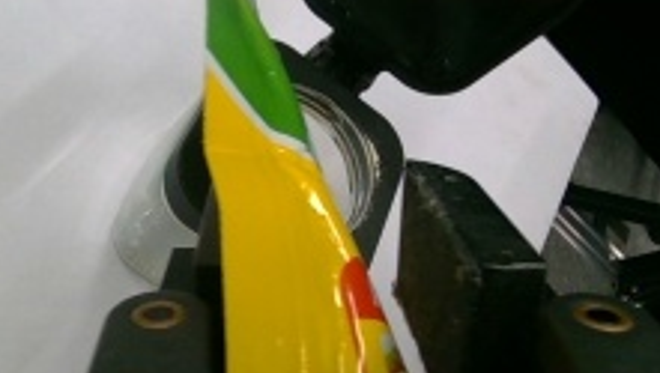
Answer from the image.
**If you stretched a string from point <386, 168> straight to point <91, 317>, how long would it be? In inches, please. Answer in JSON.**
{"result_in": 4.9}

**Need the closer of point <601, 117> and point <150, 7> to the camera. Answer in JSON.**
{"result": "point <150, 7>"}

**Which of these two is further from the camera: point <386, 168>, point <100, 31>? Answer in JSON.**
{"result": "point <100, 31>"}

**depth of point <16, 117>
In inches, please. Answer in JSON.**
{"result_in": 9.8}

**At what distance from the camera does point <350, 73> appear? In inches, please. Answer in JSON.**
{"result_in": 9.4}

